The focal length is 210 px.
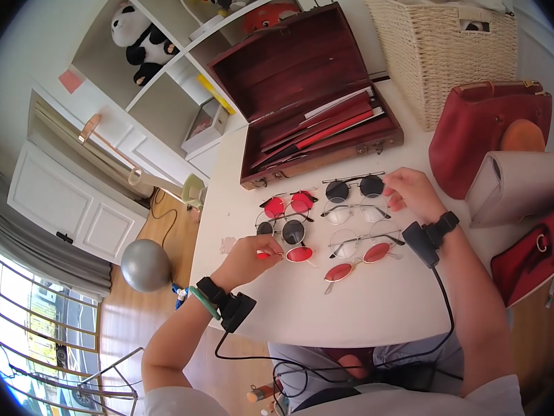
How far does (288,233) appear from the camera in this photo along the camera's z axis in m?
0.429

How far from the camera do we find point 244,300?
30.4cm

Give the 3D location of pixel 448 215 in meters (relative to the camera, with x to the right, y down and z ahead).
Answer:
(0.243, 0.011, 0.230)

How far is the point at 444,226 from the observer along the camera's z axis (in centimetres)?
22.7

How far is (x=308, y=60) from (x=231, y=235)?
519mm

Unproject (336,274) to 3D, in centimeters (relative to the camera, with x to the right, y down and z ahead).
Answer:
(9.9, 11.2, 33.6)

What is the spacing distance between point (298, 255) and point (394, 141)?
288mm

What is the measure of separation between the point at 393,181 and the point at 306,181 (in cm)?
19.5

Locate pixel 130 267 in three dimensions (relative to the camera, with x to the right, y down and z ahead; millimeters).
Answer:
(-1107, 448, 1294)

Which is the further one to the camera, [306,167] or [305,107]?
[305,107]

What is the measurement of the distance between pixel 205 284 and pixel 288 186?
0.921 feet

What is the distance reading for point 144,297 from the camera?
174.6 centimetres

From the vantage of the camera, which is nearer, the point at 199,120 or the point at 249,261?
the point at 249,261

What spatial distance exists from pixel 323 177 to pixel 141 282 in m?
1.553

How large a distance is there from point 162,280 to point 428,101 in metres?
1.838

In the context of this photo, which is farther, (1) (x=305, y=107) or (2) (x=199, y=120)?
(2) (x=199, y=120)

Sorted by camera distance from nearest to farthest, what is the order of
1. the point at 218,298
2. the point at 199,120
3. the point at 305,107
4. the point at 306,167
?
the point at 218,298 → the point at 306,167 → the point at 305,107 → the point at 199,120

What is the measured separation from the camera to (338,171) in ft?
1.385

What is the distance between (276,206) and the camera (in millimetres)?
463

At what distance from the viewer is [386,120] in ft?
1.276

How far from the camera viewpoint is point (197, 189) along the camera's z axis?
142.8 centimetres

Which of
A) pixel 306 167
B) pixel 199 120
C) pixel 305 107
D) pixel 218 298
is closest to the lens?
pixel 218 298

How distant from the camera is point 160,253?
1.456 metres
